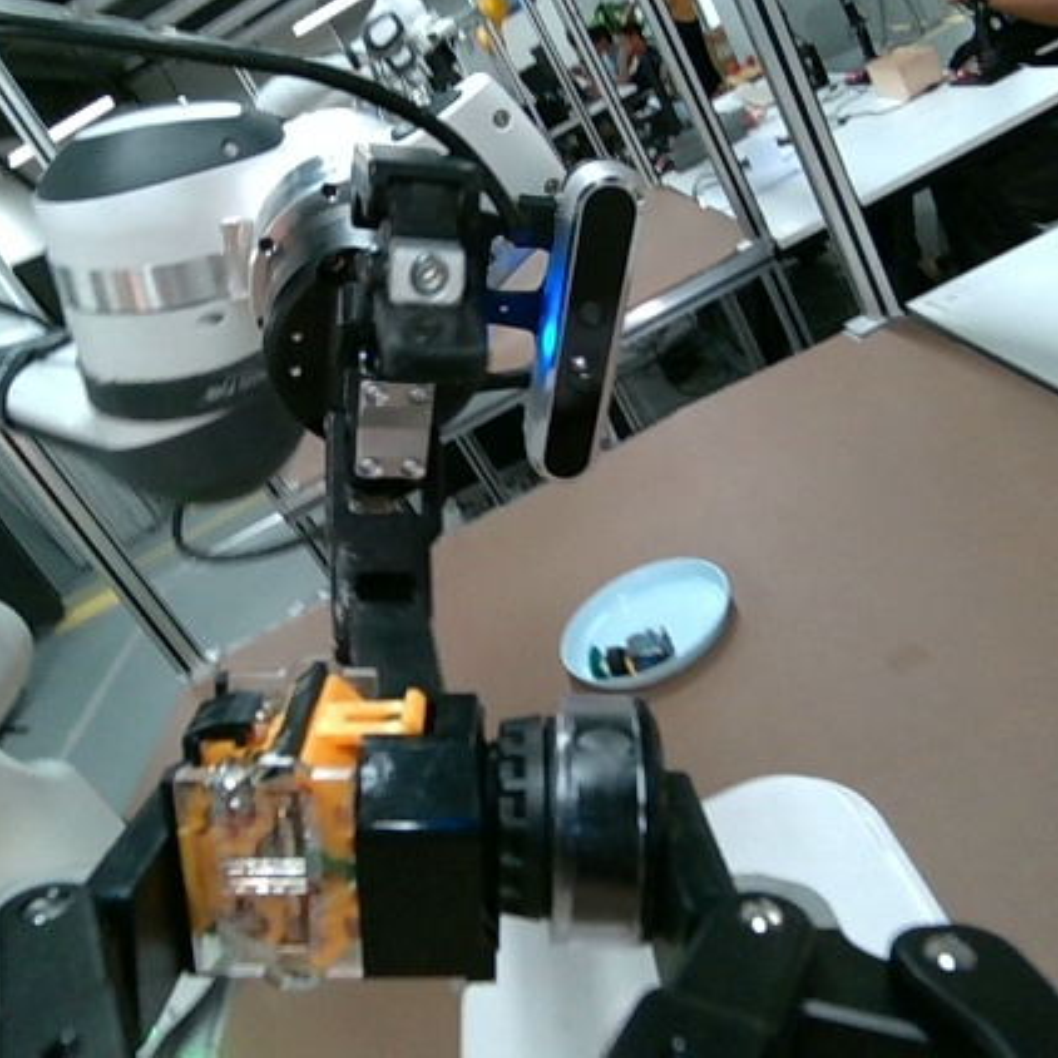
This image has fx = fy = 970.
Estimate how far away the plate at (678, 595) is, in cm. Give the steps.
Real span ~ 18.5 cm
Edge pixels: (564, 667), (728, 585)
Span in the image = sqrt((728 - 564)**2 + (667 - 585)**2) = 183 px
Distance from the camera = focal length * real span / span in the image = 970 * 18.5 / 183 = 98.1 cm
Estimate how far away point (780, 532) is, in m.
1.032
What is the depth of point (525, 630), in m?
1.124
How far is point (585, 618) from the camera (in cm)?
103.8
